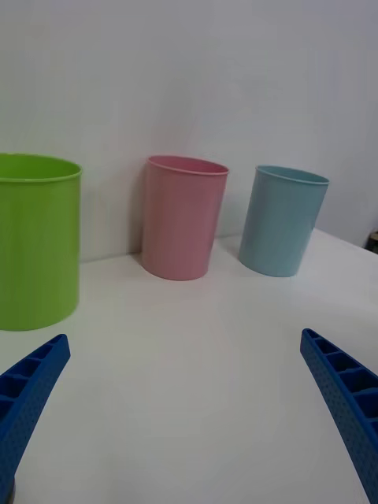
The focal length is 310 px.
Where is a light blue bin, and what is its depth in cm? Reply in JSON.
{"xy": [279, 220], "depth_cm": 64.7}
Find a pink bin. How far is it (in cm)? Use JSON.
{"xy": [182, 218], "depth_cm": 56.3}
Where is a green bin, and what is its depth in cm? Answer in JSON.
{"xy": [35, 240], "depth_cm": 38.7}
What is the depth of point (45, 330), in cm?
44.6
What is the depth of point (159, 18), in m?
0.532
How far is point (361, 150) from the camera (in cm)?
104.9
